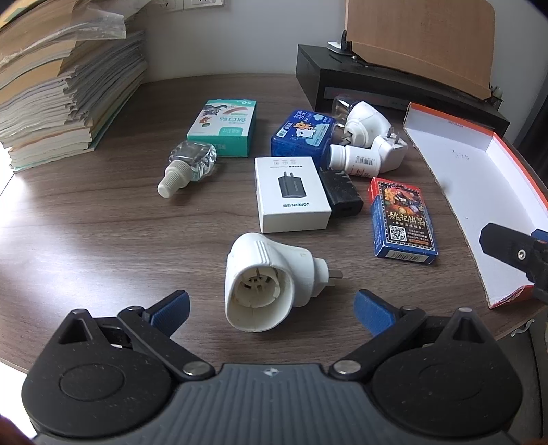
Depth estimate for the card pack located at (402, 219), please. About 22 cm.
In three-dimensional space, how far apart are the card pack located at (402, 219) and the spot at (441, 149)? About 24 cm.
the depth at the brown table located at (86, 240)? About 21 cm.
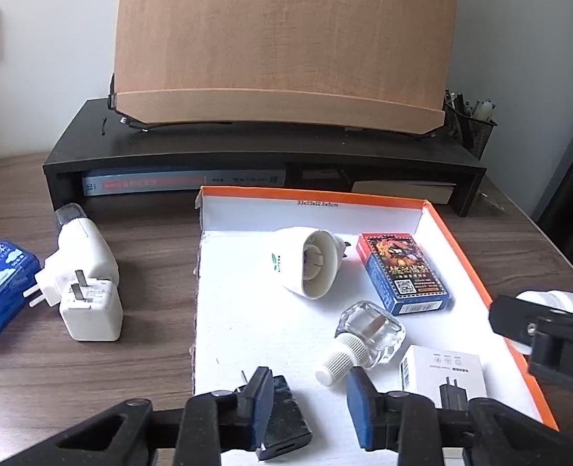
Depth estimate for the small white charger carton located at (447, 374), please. About 24 cm.
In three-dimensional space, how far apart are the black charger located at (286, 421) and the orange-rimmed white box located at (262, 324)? About 9 cm.
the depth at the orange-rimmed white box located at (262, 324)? About 29 cm.
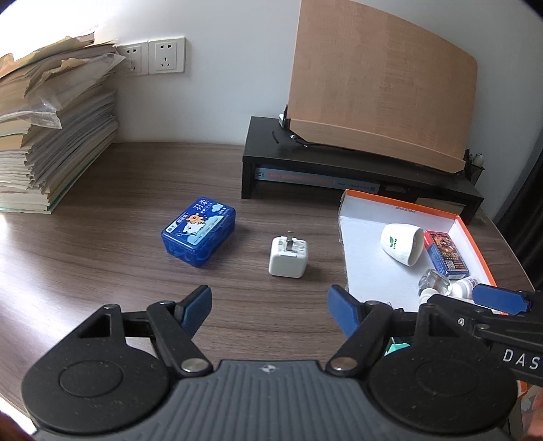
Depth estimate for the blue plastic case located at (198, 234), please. About 29 cm.
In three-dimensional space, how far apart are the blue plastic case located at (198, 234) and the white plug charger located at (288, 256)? About 11 cm.
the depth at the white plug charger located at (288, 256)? About 27 cm.
